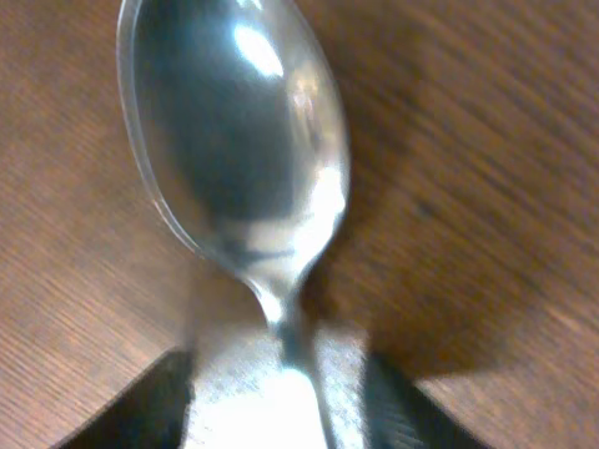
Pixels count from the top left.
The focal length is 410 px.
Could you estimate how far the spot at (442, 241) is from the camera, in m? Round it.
0.09

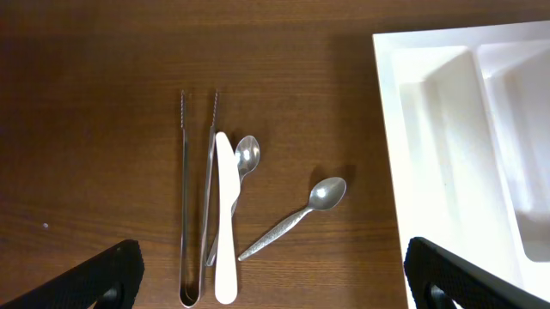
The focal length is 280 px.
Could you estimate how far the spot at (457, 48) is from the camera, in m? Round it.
0.27

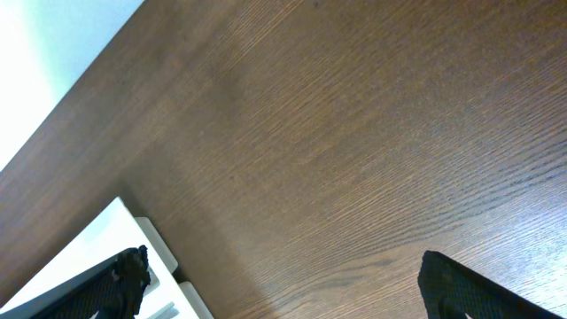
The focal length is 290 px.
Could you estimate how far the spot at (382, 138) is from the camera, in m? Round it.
0.29

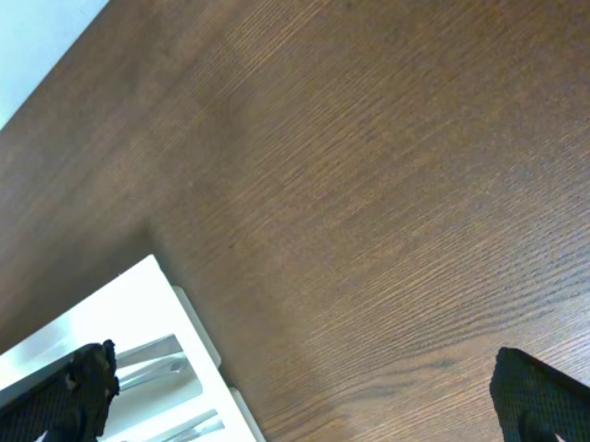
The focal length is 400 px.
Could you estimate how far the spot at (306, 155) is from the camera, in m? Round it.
0.31

